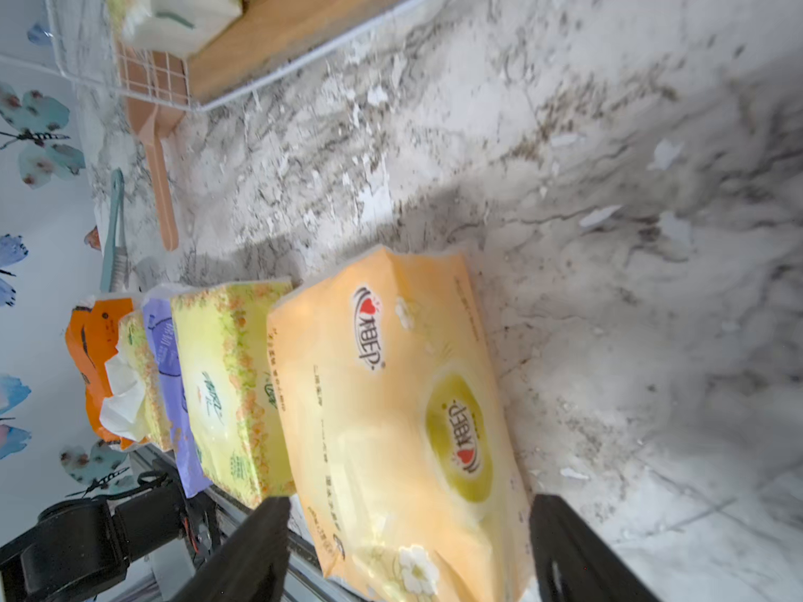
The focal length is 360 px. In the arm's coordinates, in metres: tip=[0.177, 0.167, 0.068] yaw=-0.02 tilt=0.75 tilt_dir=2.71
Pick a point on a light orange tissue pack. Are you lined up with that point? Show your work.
Light orange tissue pack: pixel (407, 477)
Where the gripper would land, going straight down: (439, 489)
Error right in the image: about -0.010 m
Error up in the image: about 0.001 m
Image right, in the arm's axes = (cos(yaw), sin(yaw)) = (cos(-0.02), sin(-0.02)) = (1.000, -0.020)
Image up, in the arm's axes = (-sin(yaw), cos(yaw)) = (0.020, 1.000)
Move = error right * image right + error up * image up = -0.010 * (1.000, -0.020) + 0.001 * (0.020, 1.000) = (-0.010, 0.001) m
Target = tip + move = (0.177, 0.167) + (-0.010, 0.001) = (0.167, 0.168) m
Length of the move = sqrt((-0.010)^2 + 0.001^2) = 0.010 m
Lined up (within 0.02 m)? 0.010 < 0.02, so yes
